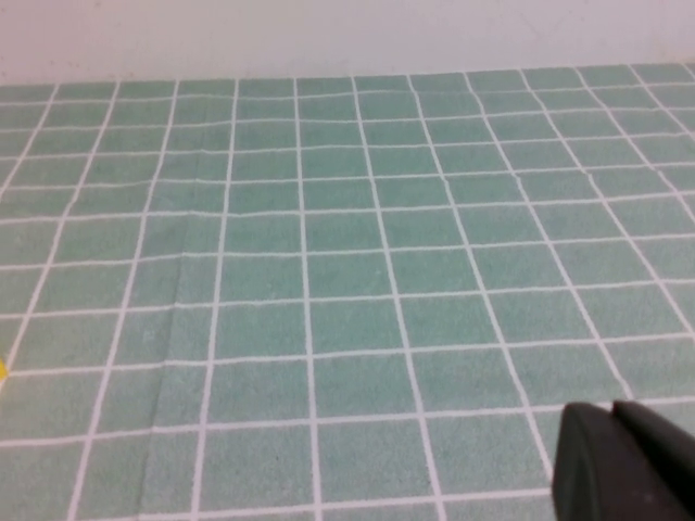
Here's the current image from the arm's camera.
Estimate the true distance between the surface at (302, 447) and the surface at (440, 160). Measure in m. Round it.
0.27
Tell me how far it is between the surface at (533, 380) and the surface at (513, 352). Measure in m. Round it.
0.02
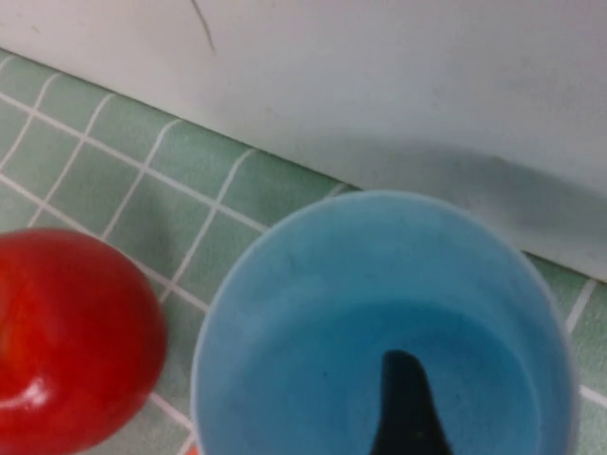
Estimate the true distance between the surface at (31, 332) and the surface at (156, 214). Measure in m. Round it.
0.12
Tell me how far it is between the surface at (23, 302) and the surface at (36, 181). Measure in m. Round it.
0.17
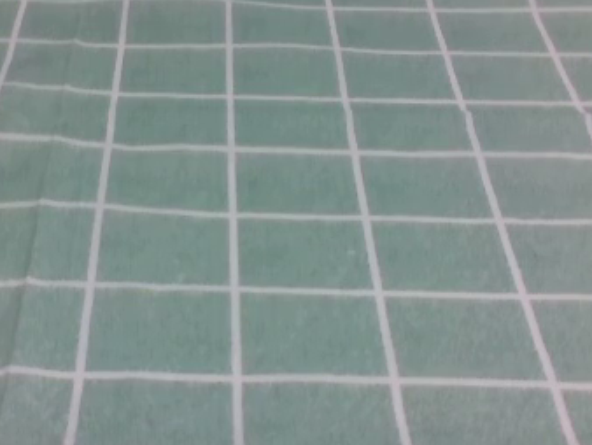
Estimate the true distance between the surface at (314, 302) and the surface at (198, 165). Measure in m. Round it.
0.09
Tell me how far it is between the surface at (186, 218) and the surface at (452, 144). Measure in m. Round it.
0.12
